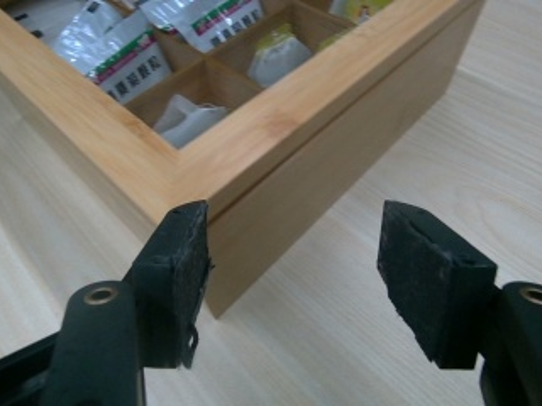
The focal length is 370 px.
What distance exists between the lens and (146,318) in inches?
2.79

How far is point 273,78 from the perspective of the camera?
0.724ft

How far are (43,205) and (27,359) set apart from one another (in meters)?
0.203

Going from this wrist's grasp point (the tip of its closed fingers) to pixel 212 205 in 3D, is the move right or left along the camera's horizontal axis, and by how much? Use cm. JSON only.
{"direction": "left", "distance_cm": 2.5}

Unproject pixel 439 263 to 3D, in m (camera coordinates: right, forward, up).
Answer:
(0.033, 0.073, -0.012)

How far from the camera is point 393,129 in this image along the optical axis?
0.229 metres

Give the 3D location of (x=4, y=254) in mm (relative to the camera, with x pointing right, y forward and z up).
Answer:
(-159, 214, -31)

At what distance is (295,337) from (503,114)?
8.40 inches

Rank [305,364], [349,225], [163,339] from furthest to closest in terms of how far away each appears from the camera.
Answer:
[349,225]
[305,364]
[163,339]

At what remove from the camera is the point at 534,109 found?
0.858ft

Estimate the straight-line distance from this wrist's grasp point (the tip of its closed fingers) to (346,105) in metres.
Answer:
0.070

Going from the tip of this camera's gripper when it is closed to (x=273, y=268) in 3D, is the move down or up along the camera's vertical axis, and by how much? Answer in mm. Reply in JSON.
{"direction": "down", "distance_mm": 27}

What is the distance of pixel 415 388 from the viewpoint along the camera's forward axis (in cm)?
16.6

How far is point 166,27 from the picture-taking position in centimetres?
19.7

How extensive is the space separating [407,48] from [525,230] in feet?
0.409

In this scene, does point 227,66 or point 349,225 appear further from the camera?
point 349,225

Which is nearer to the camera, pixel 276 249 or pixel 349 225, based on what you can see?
pixel 276 249

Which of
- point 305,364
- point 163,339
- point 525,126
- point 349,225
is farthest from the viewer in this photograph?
point 525,126

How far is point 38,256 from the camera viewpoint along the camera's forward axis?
0.212 m

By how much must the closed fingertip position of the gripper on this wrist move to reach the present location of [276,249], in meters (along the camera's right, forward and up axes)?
(-0.003, 0.081, -0.016)

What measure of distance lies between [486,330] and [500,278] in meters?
0.146

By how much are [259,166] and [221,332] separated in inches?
3.79

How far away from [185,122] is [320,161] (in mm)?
67

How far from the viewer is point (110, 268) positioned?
0.206 meters

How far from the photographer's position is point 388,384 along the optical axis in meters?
0.167

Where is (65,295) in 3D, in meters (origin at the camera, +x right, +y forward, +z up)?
(-0.113, 0.198, -0.051)

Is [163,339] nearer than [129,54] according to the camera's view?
Yes
